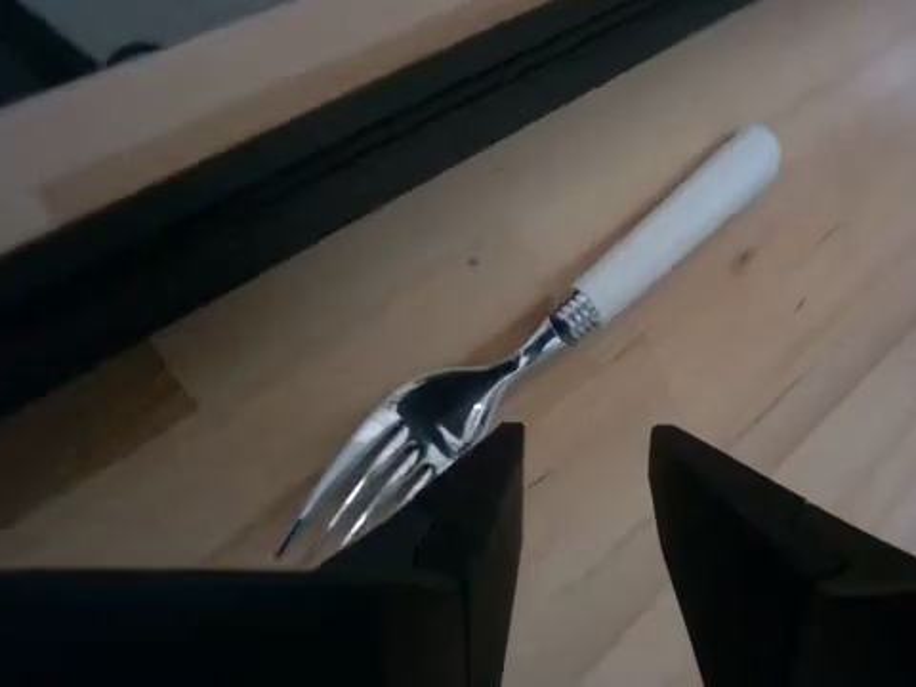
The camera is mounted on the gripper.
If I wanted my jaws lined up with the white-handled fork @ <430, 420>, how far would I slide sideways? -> 1.3 inches left.
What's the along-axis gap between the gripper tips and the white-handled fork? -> ~1.1 inches.
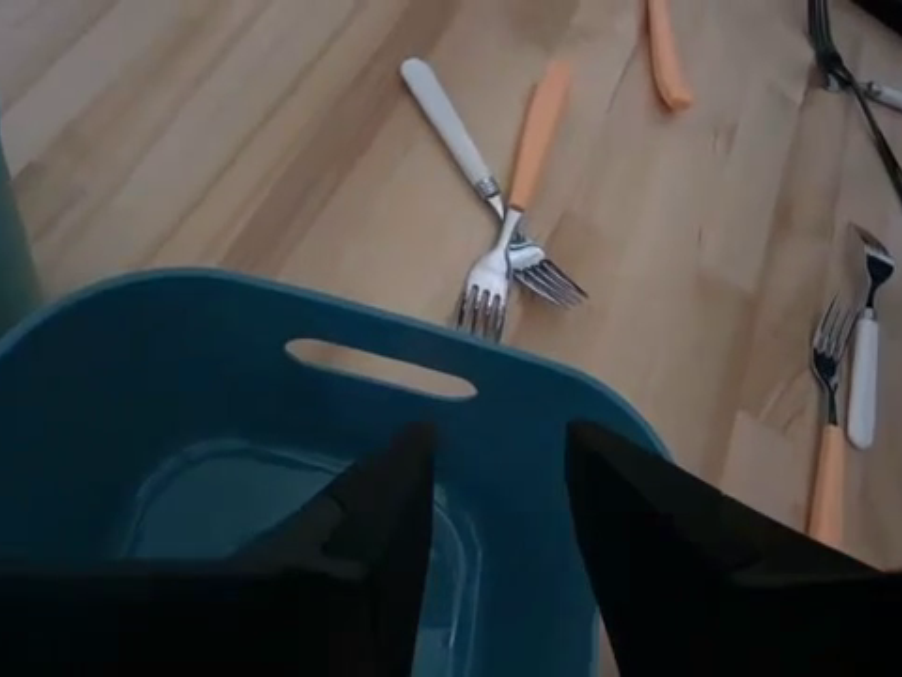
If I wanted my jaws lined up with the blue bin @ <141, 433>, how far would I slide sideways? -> 4.7 inches left.
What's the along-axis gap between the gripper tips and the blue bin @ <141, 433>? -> ~3.7 inches.
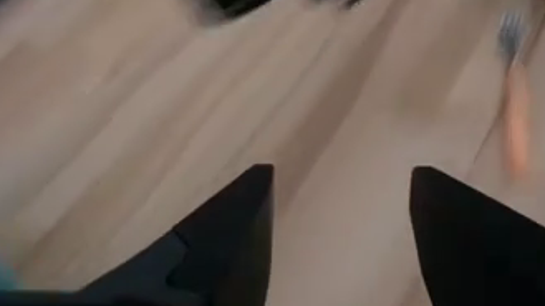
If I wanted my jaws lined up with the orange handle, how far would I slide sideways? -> 7.6 inches right.
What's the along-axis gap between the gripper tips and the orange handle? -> ~15.0 inches.
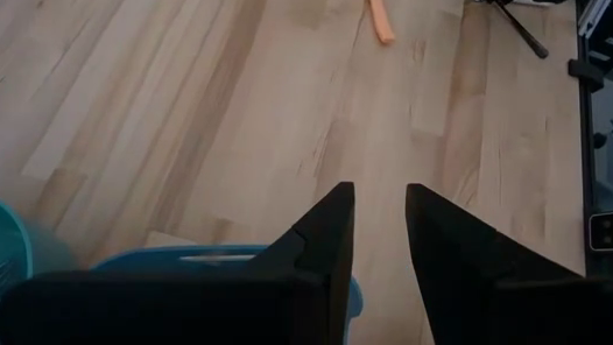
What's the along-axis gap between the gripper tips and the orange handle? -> ~15.9 inches.
